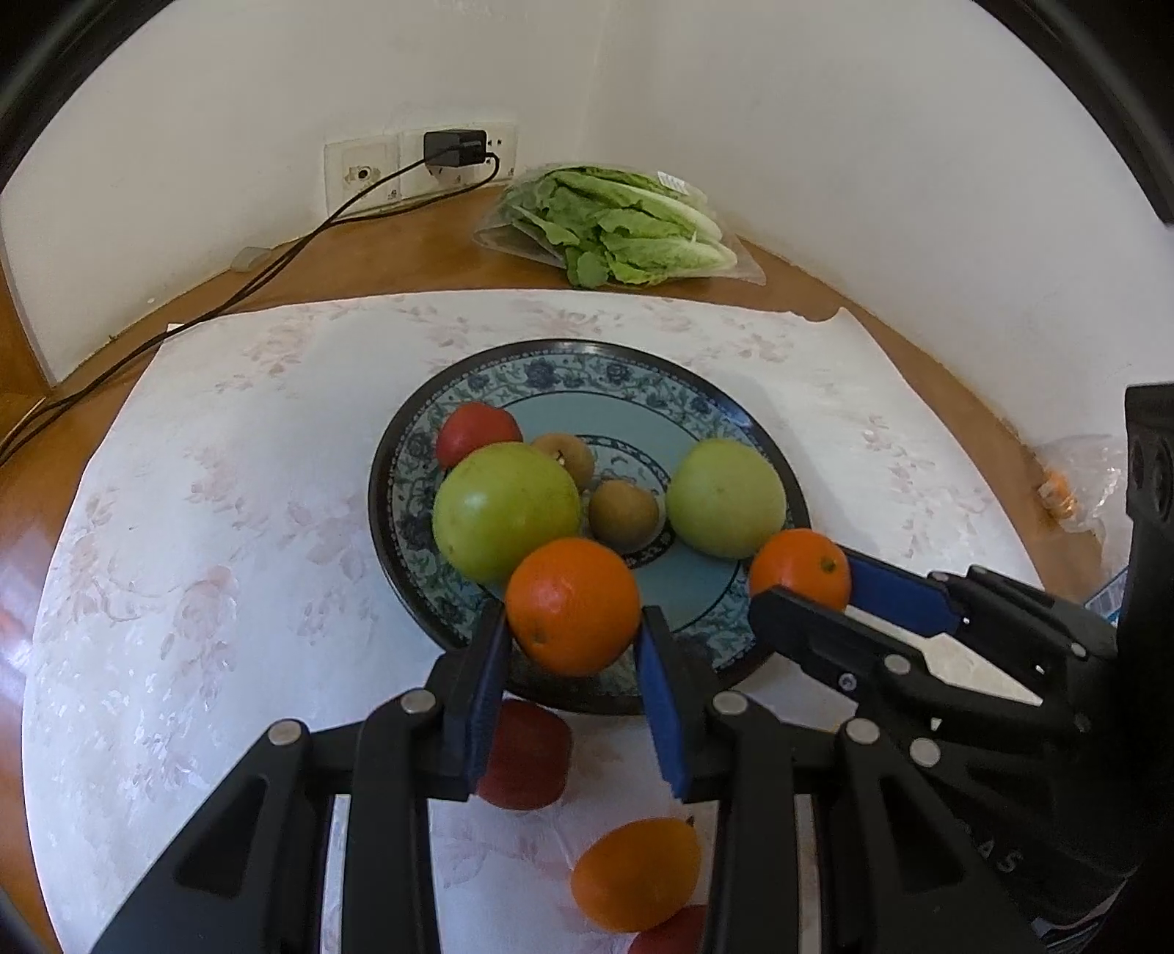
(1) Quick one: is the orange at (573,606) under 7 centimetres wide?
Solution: Yes.
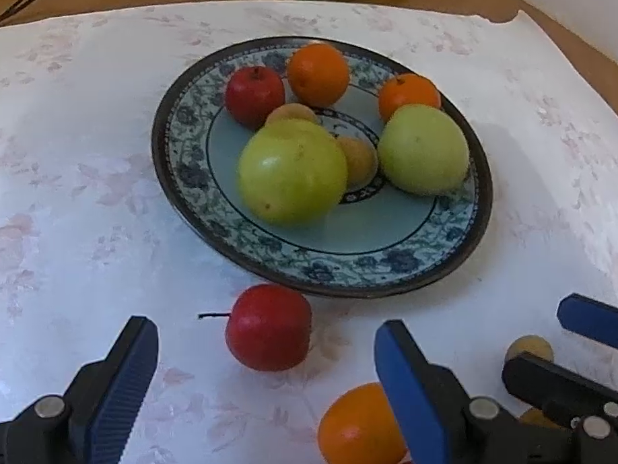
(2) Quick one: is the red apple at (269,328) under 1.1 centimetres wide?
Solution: No.
